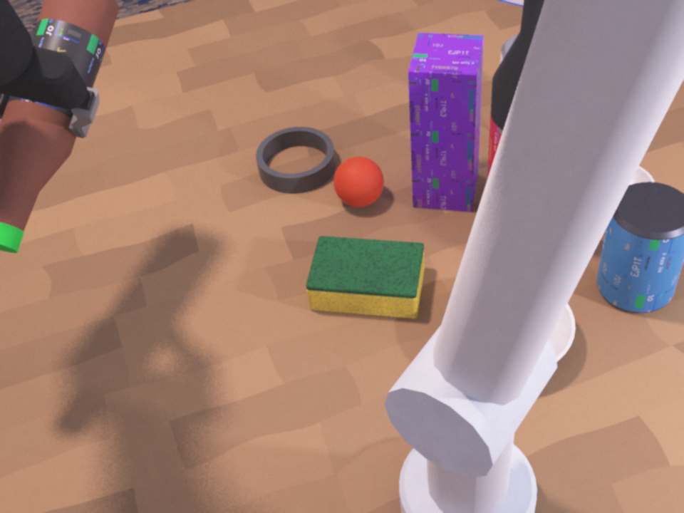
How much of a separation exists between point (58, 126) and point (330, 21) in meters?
0.617

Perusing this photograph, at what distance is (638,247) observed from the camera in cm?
78.1

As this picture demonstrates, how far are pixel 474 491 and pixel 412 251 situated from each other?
292 mm

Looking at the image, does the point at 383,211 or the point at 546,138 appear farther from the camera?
the point at 383,211

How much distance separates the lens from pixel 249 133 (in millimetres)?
1085

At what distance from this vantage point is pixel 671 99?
14.04 inches

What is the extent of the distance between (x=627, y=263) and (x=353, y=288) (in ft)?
0.837

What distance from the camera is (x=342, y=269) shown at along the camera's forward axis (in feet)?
2.842

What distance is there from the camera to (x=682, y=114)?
1041 mm

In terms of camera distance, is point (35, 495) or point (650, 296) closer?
point (35, 495)

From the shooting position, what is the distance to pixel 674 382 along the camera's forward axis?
0.790 meters

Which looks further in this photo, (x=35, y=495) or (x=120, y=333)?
(x=120, y=333)

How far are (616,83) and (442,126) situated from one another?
54.5 cm

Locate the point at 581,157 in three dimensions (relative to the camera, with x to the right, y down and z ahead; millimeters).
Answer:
(102, -42, 373)

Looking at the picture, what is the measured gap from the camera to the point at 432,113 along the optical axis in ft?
2.855

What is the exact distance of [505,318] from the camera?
1.567ft

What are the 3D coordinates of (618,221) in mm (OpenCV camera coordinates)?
(248, -31, 784)

